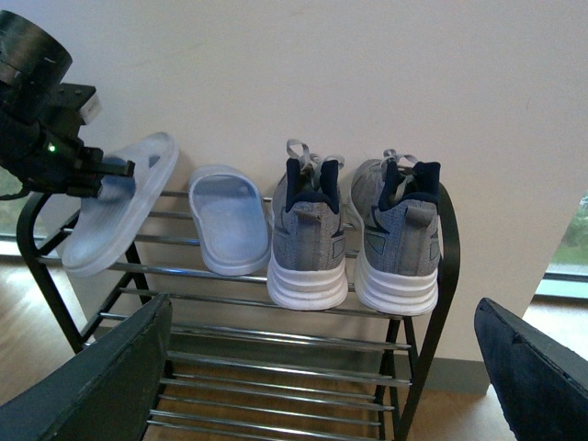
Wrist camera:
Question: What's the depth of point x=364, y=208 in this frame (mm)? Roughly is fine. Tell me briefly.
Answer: I'd estimate 393 millimetres.

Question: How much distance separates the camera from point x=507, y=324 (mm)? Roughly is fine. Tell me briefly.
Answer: Looks like 85 millimetres.

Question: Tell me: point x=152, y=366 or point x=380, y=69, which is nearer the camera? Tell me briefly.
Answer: It's point x=152, y=366.

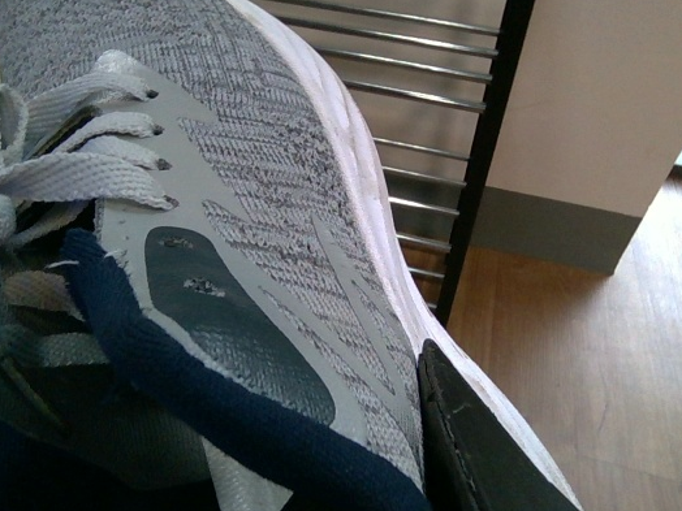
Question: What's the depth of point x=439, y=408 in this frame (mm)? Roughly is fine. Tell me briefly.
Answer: I'd estimate 75 millimetres.

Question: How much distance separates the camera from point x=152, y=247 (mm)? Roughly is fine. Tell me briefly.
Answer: Looks like 74 millimetres.

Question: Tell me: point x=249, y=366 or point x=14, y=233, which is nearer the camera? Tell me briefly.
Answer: It's point x=249, y=366.

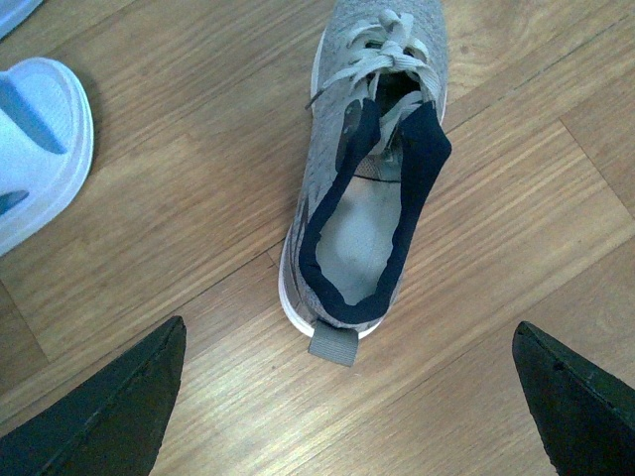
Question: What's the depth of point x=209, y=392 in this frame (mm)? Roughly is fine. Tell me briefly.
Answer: I'd estimate 274 millimetres.

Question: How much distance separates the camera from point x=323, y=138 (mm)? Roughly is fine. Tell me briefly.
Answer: Looks like 209 millimetres.

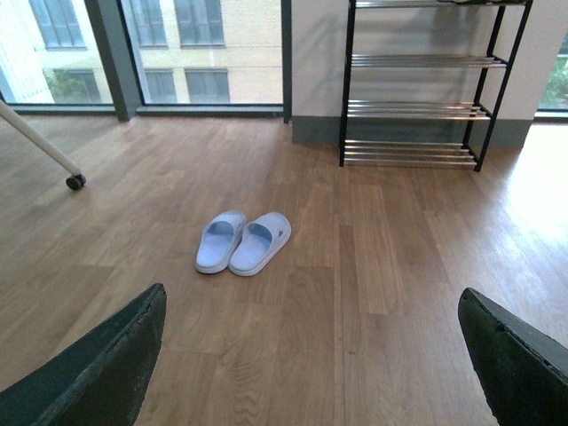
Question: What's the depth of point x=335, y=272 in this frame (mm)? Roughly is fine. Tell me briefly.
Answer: I'd estimate 834 millimetres.

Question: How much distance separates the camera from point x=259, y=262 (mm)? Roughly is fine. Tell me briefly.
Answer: Looks like 835 millimetres.

